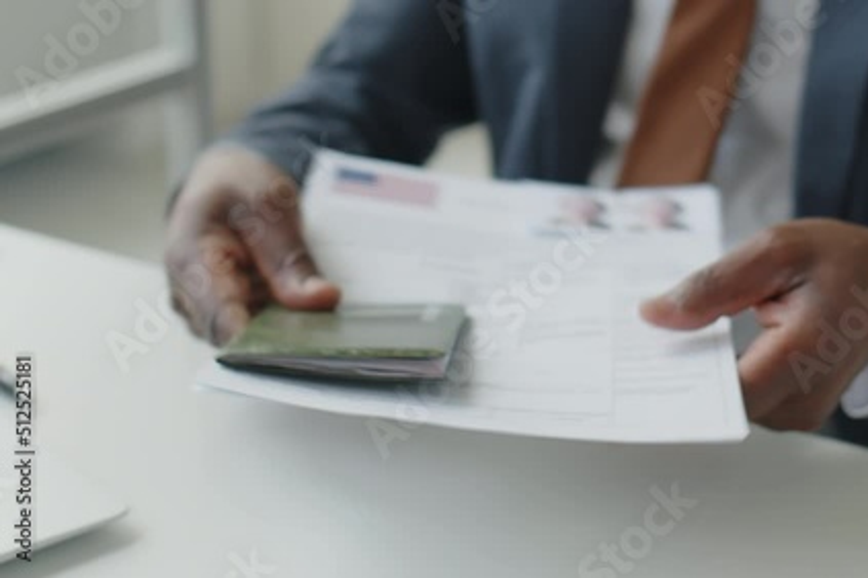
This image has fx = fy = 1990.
depth of the paper form located at x=524, y=304
(a) 55.1 centimeters
(b) 187.9 centimeters
(c) 101.7 centimeters
Answer:
c
What's the span of the passport booklet located at x=351, y=343 along its longest direction?
(a) 11.2 centimeters
(b) 7.2 centimeters
Answer:
a
